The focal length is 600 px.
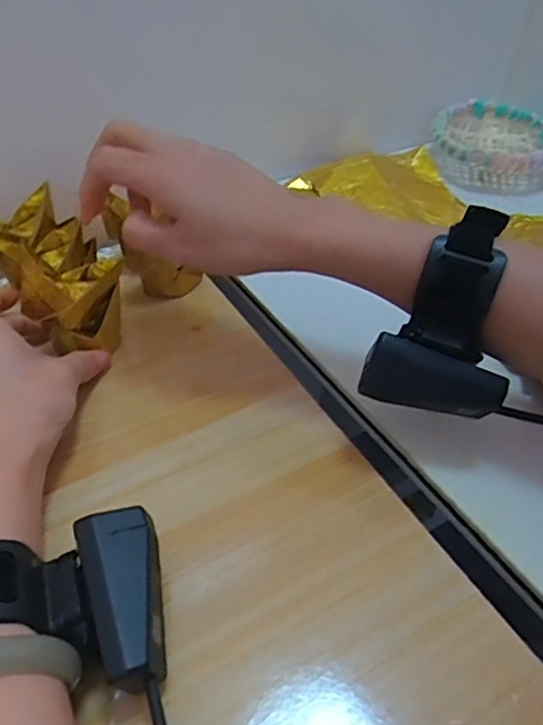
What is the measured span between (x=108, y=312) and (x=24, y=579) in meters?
0.194

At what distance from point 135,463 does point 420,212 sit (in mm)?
323

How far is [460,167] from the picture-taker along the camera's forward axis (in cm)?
58.4

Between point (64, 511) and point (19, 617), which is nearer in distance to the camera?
point (19, 617)

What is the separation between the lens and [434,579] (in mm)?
284

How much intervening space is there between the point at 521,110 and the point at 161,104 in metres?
0.407

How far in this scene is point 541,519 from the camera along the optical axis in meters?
0.300

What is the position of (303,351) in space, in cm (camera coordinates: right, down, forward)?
(2.1, -0.7, 39.9)

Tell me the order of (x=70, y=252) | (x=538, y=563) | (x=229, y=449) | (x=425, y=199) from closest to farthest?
(x=538, y=563), (x=229, y=449), (x=70, y=252), (x=425, y=199)

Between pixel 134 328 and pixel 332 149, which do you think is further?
pixel 332 149

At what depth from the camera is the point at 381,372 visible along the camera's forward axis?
0.311m

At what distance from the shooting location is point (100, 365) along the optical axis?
0.378 m

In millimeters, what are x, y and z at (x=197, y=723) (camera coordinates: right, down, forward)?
(-30, 146, 239)

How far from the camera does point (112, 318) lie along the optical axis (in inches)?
15.37

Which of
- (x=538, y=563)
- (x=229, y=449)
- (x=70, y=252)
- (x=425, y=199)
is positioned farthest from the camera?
(x=425, y=199)

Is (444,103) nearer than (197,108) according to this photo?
Yes

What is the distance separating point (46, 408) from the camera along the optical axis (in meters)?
0.304

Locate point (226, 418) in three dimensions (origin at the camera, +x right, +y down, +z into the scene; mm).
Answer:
(-27, 34, 356)

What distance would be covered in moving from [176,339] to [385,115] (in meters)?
0.386

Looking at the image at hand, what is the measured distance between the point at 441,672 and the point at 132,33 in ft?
2.212

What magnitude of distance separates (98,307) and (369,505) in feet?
0.686

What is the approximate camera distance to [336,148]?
72.5 cm

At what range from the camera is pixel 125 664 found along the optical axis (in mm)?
221
